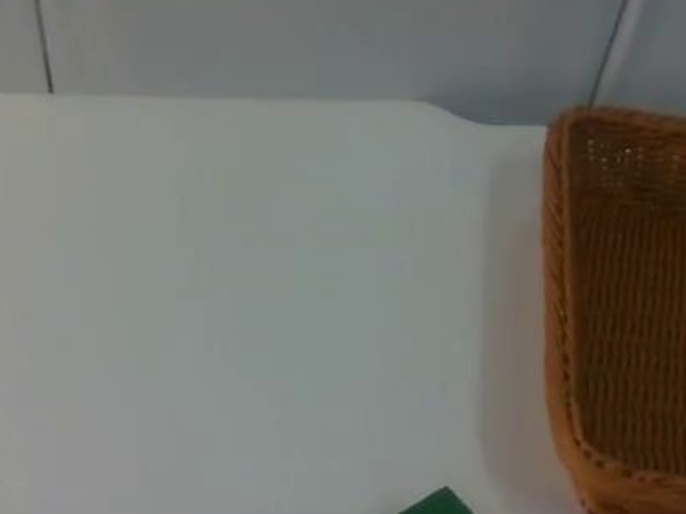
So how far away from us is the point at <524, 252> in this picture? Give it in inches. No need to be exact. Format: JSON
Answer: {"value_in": 26}
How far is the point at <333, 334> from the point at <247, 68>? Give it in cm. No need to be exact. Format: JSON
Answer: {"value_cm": 23}
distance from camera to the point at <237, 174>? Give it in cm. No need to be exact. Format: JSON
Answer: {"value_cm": 68}
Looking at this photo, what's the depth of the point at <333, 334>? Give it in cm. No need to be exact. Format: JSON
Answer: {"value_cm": 59}
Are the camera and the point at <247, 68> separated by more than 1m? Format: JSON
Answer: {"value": false}
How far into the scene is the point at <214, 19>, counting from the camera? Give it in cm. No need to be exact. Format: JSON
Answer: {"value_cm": 69}
